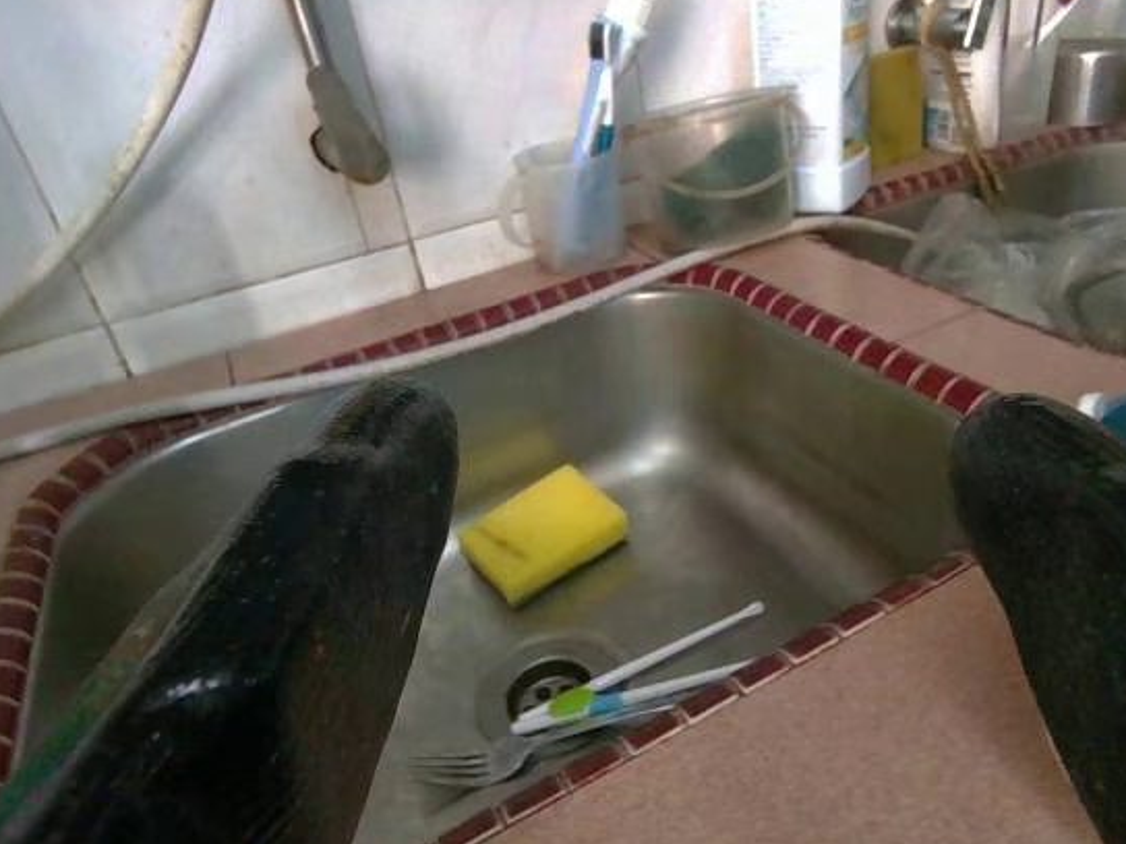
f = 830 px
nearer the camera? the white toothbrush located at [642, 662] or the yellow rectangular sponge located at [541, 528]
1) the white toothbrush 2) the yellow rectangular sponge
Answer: 1
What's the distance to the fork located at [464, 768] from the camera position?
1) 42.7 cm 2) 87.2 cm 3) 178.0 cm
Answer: 1
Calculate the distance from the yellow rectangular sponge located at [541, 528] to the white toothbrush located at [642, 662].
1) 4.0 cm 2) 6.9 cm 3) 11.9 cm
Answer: 3
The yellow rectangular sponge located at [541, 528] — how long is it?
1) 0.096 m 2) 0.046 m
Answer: 1
